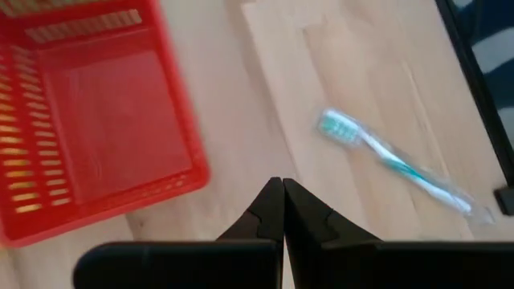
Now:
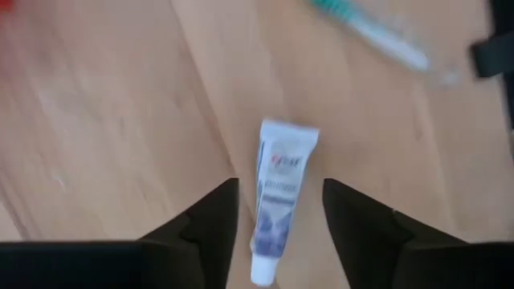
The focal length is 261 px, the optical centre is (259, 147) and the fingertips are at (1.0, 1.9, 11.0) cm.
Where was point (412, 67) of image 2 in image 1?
[462, 213]
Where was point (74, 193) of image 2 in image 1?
out of view
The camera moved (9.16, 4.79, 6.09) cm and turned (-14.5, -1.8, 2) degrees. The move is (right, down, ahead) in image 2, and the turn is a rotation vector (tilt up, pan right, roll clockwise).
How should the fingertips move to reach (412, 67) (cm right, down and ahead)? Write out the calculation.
In image 1: (462, 213)
Lens distortion: small
With the camera's turn undone = (462, 213) rotated by (14.5, 1.8, -2) degrees = (471, 139)
Disparity in y = 139 - 67 = 72 px
Pixels from centre = 139 - 147 = -8 px
Depth = (focal length * move down - pixels from centre * move ahead) / disparity = (261 * 4.79 - (-8) * 6.09) / 72 = (1250.19 - (-48.72)) / 72 = 1298.91 / 72 = 18.0 cm
Right of the camera ≈ 10.7 cm
Down from the camera ≈ -5.6 cm
Offset = (right, down, depth) - fingertips = (10.7, -5.6, 18.0) - (1.0, 1.9, 11.0) = (9.7, -7.5, 7.0) cm
If I closed now, would that point be between the fingertips? no
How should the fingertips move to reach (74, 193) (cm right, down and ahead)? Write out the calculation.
In image 1: out of view, so can't triangulate
Depth ≈ 16.1 cm
Right of the camera ≈ -11.6 cm
Down from the camera ≈ 2.8 cm
Offset = (right, down, depth) - fingertips = (-11.6, 2.8, 16.1) - (1.0, 1.9, 11.0) = (-12.6, 0.9, 5.1) cm
If I closed now, would that point be between the fingertips? no
